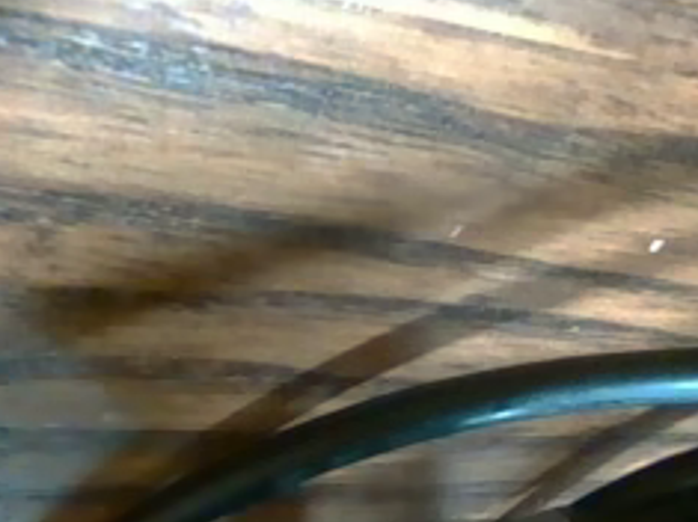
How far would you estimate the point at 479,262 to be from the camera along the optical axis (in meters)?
0.072

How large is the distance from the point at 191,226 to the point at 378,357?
19mm

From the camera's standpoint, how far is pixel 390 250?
0.068 meters

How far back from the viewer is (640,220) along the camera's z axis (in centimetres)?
7.5

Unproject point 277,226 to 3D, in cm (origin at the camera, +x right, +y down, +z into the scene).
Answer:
(-0.5, -0.2, 6.4)

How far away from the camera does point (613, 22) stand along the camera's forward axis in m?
0.064

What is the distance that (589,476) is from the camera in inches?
3.60

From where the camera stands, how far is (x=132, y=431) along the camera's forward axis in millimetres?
69

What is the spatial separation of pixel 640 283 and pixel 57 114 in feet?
0.158

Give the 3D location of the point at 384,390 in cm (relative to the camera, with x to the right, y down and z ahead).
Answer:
(0.3, 1.0, 7.6)

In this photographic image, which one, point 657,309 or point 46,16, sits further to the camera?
point 657,309

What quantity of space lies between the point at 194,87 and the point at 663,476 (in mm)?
56

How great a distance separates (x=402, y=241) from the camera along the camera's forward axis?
0.225 ft

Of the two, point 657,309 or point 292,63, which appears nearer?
point 292,63

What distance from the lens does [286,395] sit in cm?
7.3

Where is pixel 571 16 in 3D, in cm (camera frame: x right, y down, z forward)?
(1.4, -1.6, 6.3)

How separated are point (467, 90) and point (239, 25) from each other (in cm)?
1.6

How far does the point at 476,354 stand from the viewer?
0.254 ft

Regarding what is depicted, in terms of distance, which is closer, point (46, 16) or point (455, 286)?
point (46, 16)

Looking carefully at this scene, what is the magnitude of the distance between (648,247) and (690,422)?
0.023 meters
